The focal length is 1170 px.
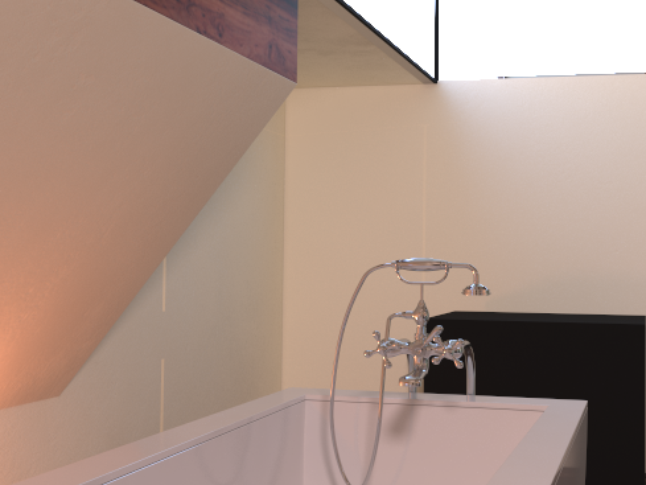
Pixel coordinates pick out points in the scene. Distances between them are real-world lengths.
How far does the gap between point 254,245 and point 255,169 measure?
0.37 meters

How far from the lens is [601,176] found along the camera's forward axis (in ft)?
18.8

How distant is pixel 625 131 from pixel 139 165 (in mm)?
3302

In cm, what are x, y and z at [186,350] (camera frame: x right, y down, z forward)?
(-57, 45, 487)

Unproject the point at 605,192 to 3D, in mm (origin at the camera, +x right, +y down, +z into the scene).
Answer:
(1374, -245, 5719)

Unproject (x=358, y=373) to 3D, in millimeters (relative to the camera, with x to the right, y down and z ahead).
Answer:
(183, 673, 6038)

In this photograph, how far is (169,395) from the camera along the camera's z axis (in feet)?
15.4

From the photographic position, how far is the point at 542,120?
19.1 feet

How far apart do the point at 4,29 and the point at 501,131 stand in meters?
4.00

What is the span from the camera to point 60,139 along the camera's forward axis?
2606mm

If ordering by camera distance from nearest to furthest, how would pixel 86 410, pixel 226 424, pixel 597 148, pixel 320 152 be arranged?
1. pixel 226 424
2. pixel 86 410
3. pixel 597 148
4. pixel 320 152

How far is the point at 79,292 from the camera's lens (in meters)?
3.33

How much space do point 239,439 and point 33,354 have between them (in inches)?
41.2

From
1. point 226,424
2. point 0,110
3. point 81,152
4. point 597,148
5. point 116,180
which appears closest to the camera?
point 0,110

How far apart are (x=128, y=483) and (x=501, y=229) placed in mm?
4061

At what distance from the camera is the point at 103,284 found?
11.3ft

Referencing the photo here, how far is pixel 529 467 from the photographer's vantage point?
2.04 metres

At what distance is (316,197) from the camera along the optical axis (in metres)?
6.11

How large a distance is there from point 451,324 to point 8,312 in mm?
2218

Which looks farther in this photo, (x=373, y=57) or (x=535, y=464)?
(x=373, y=57)

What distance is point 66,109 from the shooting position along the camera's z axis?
8.33ft

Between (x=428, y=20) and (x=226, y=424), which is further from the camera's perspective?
(x=428, y=20)
